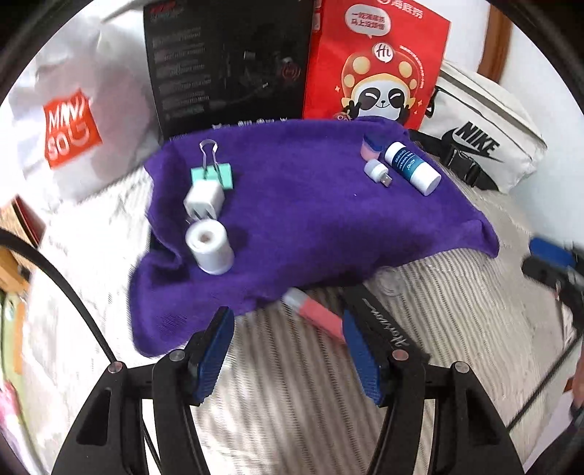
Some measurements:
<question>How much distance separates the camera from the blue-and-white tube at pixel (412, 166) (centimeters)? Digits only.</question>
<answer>23.0</answer>
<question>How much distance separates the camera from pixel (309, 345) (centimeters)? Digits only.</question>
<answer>14.8</answer>
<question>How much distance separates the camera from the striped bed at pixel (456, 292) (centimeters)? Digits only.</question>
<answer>17.5</answer>
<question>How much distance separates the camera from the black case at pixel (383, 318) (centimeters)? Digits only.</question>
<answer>13.9</answer>
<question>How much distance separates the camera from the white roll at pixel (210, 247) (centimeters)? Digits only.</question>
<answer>14.7</answer>
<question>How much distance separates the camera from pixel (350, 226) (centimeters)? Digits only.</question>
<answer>20.3</answer>
